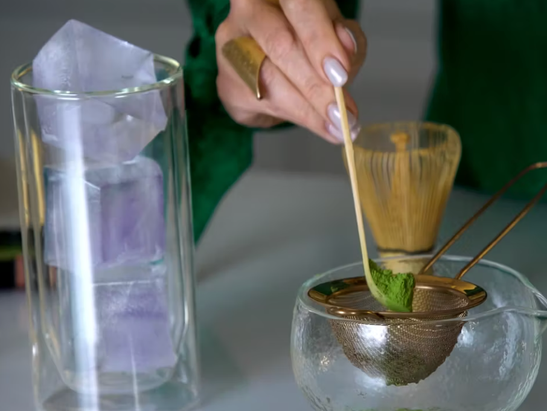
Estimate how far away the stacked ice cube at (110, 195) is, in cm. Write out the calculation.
Endpoints: (107, 33), (132, 369)
Physical span ≈ 15.5 cm
Span in pixels = √((132 - 107)² + (369 - 33)²) = 337 px
Focal length ≈ 1750 px
Depth = focal length × physical span / span in pixels = 1750 × 15.5 / 337 = 80.5 cm
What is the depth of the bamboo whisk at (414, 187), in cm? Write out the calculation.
Endpoints: (407, 121), (407, 254)
Physical span ≈ 7.1 cm
Span in pixels = 254 - 121 = 133 px
Depth = focal length × physical span / span in pixels = 1750 × 7.1 / 133 = 93.4 cm
